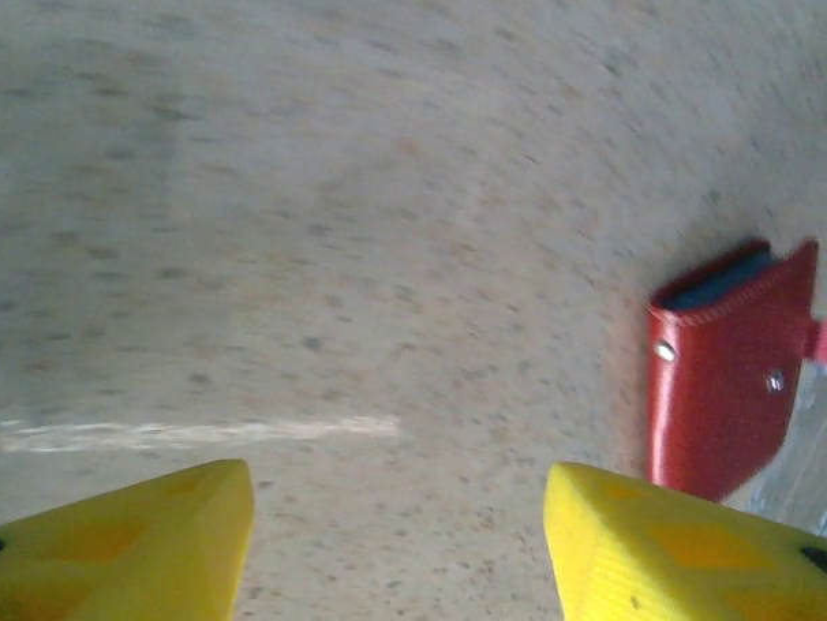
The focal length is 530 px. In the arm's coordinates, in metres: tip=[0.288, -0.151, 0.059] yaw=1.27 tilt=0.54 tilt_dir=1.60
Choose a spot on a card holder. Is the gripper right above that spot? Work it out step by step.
Card holder: at (734, 333)
Going straight down, the gripper lands at: (301, 376)
Error right in the image ≈ 0.152 m
Error up in the image ≈ -0.010 m (measured in the arm's xy plane; from this camera angle, the point appears above the landing spot)
Image right, in the arm's axes = (cos(yaw), sin(yaw)) = (cos(1.27), sin(1.27)) = (0.296, 0.955)
Image up, in the arm's axes = (-sin(yaw), cos(yaw)) = (-0.955, 0.296)
Move = error right × image right + error up × image up = 0.152 × (0.296, 0.955) + (-0.010) × (-0.955, 0.296) = (0.055, 0.142) m
New position = tip + move = (0.288, -0.151) + (0.055, 0.142) = (0.343, -0.009) m
Distance to move = √(0.055² + 0.142²) = 0.152 m
Lined up (within 0.02 m)? 0.152 ≥ 0.02, so no
